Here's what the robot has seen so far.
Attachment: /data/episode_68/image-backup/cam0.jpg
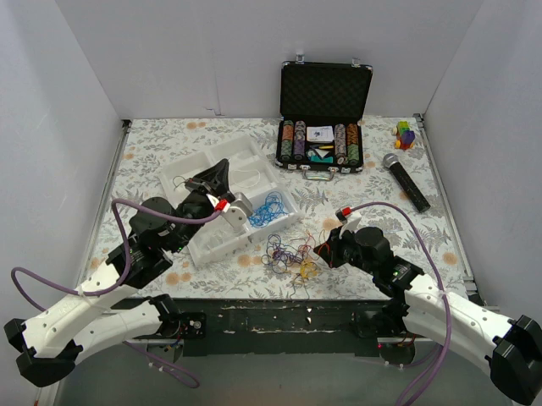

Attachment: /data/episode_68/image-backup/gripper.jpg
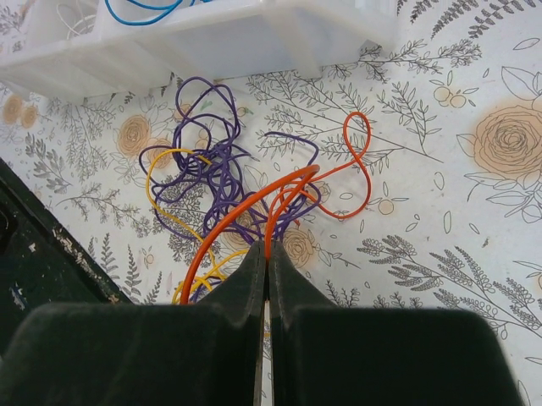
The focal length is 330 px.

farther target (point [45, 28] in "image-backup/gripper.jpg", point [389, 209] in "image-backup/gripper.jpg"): Point [45, 28] in "image-backup/gripper.jpg".
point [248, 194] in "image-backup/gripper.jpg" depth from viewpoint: 0.244 m.
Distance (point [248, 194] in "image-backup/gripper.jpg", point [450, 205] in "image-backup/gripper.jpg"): 0.131 m.
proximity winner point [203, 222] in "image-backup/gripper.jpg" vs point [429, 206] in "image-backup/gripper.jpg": Point [429, 206] in "image-backup/gripper.jpg".
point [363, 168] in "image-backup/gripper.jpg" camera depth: 0.212 m.
